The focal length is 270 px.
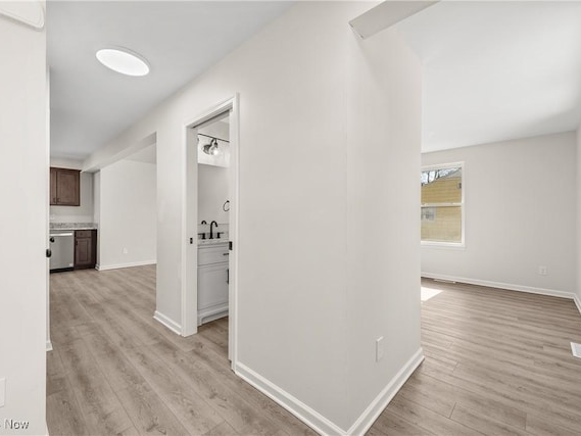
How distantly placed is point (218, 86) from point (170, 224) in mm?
1608

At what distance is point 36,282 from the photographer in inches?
54.3

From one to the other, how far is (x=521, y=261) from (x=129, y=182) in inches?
333

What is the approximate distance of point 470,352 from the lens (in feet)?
7.92

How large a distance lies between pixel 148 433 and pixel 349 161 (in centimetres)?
189

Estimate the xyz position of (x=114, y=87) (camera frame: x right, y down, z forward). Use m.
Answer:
(-1.86, -1.39, 2.92)

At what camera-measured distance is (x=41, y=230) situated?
140cm

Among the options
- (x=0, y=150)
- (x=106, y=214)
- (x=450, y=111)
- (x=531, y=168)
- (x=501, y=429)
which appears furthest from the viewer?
(x=106, y=214)

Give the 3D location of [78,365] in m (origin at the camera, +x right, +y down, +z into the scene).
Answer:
(-1.76, 1.22, 2.29)

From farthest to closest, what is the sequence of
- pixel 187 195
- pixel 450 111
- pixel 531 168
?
pixel 531 168 > pixel 450 111 > pixel 187 195

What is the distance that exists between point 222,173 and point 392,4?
3433 mm

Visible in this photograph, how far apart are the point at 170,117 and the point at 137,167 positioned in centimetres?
471

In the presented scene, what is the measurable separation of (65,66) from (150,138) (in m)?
1.19

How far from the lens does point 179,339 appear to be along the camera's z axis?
2.74m

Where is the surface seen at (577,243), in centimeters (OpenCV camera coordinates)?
(416, 37, 379)

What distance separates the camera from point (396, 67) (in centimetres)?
190

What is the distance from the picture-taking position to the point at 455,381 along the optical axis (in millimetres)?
1989

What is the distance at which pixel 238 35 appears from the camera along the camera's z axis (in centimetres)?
204

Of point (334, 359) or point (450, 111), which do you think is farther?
point (450, 111)

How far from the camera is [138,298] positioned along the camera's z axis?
4.15 meters

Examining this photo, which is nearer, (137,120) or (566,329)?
(566,329)

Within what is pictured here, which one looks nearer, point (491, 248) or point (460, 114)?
point (460, 114)

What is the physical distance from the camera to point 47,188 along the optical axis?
164cm
